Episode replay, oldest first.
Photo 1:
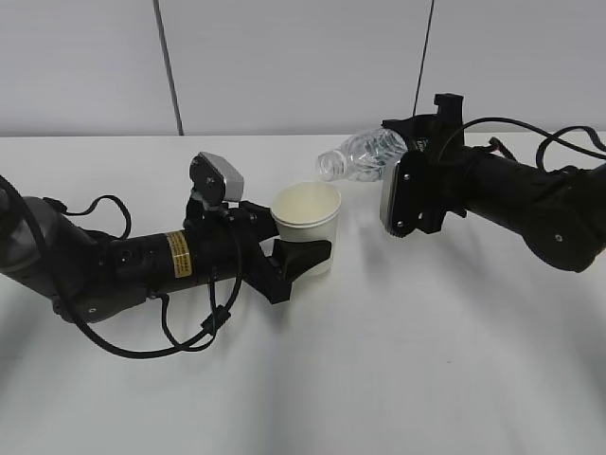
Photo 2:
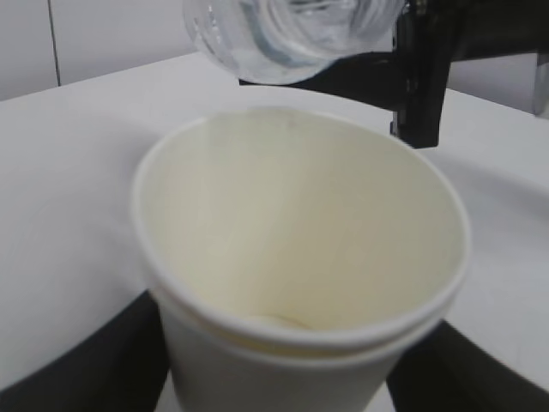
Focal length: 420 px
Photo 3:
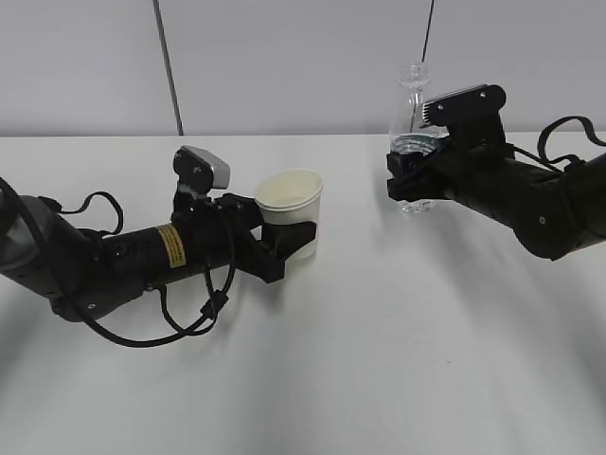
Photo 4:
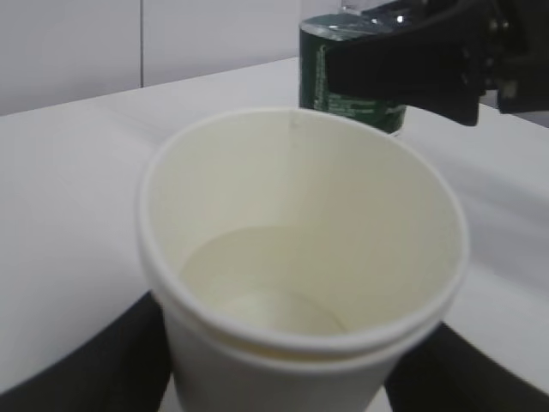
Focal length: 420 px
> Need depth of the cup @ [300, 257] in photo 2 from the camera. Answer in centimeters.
around 13.8 centimeters
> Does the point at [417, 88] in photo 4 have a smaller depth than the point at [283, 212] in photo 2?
no
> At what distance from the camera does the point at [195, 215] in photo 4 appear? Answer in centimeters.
around 11.1 centimeters
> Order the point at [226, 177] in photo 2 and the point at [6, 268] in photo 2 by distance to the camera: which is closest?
the point at [226, 177] in photo 2
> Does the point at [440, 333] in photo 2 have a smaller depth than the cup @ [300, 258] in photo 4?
yes
